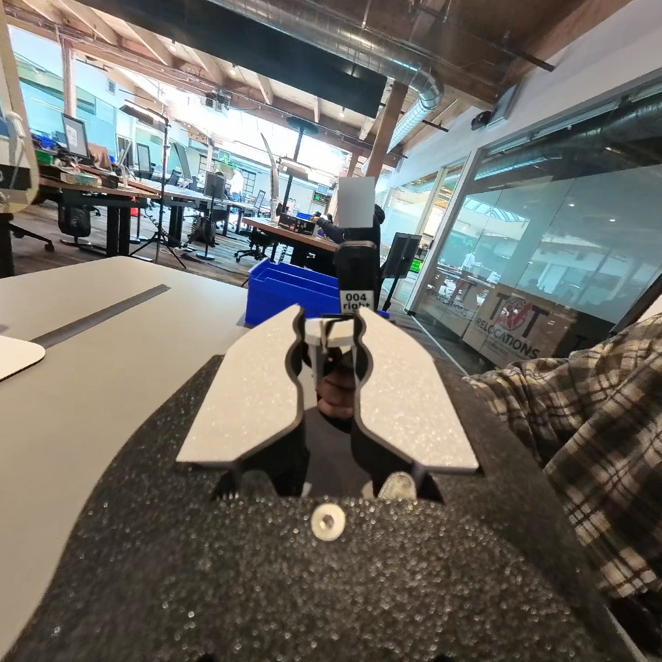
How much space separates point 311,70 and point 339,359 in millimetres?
4548

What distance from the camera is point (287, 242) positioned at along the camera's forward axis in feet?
5.961

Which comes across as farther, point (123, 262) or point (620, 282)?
point (620, 282)

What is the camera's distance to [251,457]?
64mm

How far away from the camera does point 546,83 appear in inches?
105.34

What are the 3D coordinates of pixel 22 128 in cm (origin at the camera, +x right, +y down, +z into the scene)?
(-30.6, -20.1, 27.6)

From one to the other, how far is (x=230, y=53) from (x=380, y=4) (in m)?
1.818

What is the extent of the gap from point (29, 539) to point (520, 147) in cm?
414.6

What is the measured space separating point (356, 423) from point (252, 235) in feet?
7.088

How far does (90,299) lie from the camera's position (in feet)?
1.484

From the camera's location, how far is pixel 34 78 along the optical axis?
4.953m

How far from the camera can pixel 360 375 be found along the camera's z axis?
0.343ft

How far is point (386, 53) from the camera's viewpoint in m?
2.978

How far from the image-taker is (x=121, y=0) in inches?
129.59

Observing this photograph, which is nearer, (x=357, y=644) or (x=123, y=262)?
(x=357, y=644)

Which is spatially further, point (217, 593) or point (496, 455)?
point (496, 455)

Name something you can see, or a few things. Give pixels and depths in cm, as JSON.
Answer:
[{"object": "dark strip", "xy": [99, 318], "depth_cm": 41.0}, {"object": "plaid sleeve", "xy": [591, 429], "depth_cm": 32.3}, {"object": "blue bin", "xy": [286, 292], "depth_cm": 52.2}, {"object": "grey worktop", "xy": [107, 358], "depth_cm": 33.8}]

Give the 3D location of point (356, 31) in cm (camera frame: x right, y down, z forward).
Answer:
(26.9, -313.0, 290.6)
